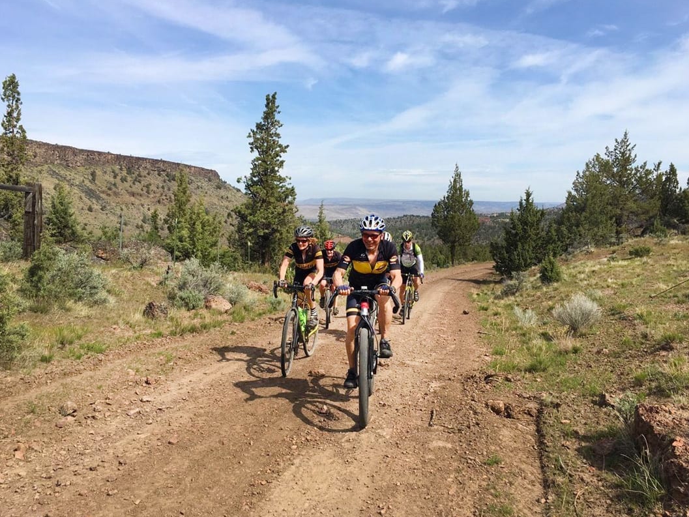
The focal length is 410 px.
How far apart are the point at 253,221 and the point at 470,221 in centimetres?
2560

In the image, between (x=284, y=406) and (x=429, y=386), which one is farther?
(x=429, y=386)

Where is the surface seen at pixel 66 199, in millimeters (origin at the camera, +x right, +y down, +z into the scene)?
(-20522, -4315, 29812)

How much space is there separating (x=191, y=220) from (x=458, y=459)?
3514 cm

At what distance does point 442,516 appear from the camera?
11.7ft

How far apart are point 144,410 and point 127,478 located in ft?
5.48

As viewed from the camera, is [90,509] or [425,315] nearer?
[90,509]

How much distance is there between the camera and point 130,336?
29.1ft

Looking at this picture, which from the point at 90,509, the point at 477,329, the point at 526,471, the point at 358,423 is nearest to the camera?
the point at 90,509

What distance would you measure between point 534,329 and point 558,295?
295 inches

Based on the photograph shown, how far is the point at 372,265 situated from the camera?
243 inches

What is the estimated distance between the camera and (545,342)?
9195 mm

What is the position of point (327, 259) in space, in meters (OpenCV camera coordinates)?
(-0.42, 0.04, 10.02)

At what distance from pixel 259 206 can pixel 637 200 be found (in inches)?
1627

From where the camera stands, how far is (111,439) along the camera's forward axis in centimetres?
472

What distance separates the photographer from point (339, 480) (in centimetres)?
406

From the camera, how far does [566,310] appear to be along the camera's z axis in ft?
34.9

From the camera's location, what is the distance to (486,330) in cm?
1148

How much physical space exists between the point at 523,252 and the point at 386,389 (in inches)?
1082

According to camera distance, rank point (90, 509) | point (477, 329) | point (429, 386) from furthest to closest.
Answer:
1. point (477, 329)
2. point (429, 386)
3. point (90, 509)

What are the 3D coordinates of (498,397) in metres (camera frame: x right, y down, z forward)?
(2.34, 2.11, 6.16)

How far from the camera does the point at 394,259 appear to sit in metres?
6.10

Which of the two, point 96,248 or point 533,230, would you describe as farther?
point 533,230
